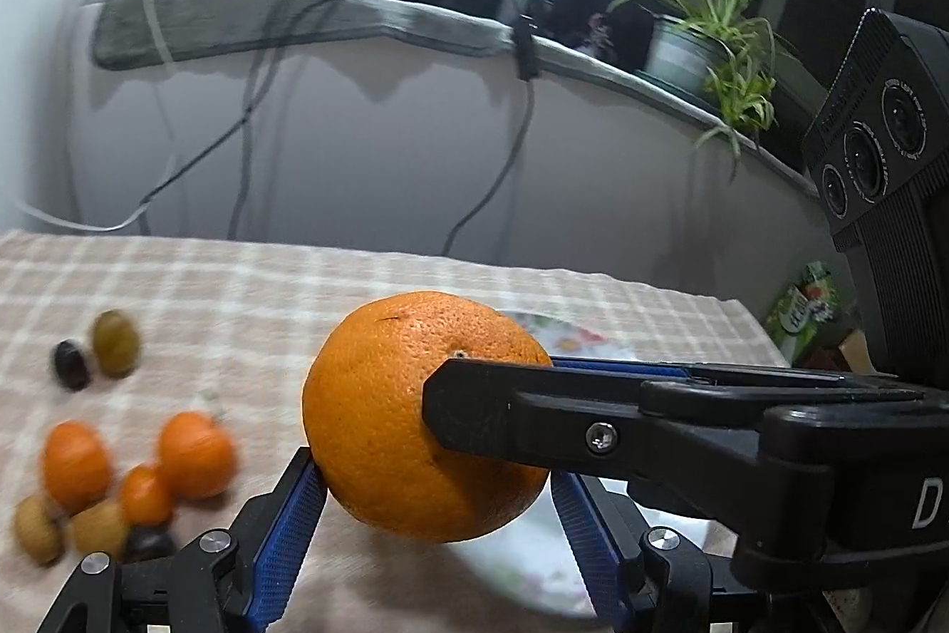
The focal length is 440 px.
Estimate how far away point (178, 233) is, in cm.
45.1
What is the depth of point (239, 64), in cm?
34.0
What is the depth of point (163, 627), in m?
0.116
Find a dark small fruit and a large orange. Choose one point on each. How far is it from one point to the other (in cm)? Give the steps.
Dark small fruit: at (149, 543), depth ≈ 12.6 cm
Large orange: at (382, 462), depth ≈ 9.7 cm
Difference in the image plane ≈ 10.9 cm
Depth difference = 12.6 - 9.7 = 2.9 cm
Distance = √(difference in the image plane² + depth difference²) = √(10.9² + 2.9²) = 11.3 cm
